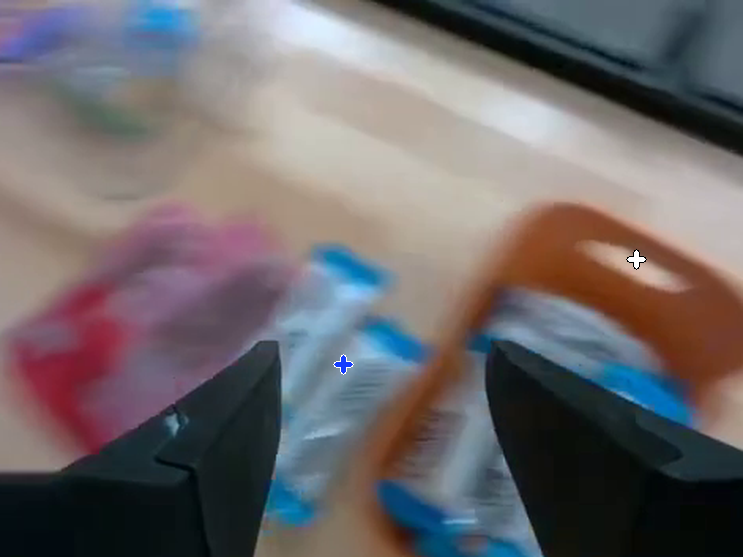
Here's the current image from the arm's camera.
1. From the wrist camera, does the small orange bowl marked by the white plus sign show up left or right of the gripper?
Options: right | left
right
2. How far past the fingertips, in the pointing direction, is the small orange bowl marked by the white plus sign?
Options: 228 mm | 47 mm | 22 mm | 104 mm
104 mm
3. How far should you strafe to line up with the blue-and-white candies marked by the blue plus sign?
left 14 mm
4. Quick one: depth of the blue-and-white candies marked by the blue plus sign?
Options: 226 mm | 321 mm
226 mm
